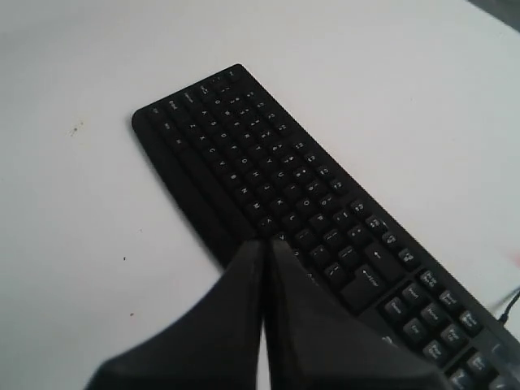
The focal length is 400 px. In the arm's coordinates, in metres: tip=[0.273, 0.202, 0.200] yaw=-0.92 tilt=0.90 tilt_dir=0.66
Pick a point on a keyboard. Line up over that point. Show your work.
Keyboard: pixel (246, 174)
Spot straight below the gripper: (255, 371)
Error right in the picture ≈ -0.011 m
Error up in the picture ≈ 0.165 m
Picture right, in the arm's axes = (cos(yaw), sin(yaw)) = (cos(-0.92), sin(-0.92)) = (0.606, -0.796)
Picture up, in the arm's axes = (-sin(yaw), cos(yaw)) = (0.796, 0.606)
Move = error right × picture right + error up × picture up = -0.011 × (0.606, -0.796) + 0.165 × (0.796, 0.606) = (0.125, 0.109) m
Target = tip + move = (0.273, 0.202) + (0.125, 0.109) = (0.398, 0.311) m
Length of the move = √(0.125² + 0.109²) = 0.166 m
Lined up already (within 0.02 m)? 0.166 ≥ 0.02, so no
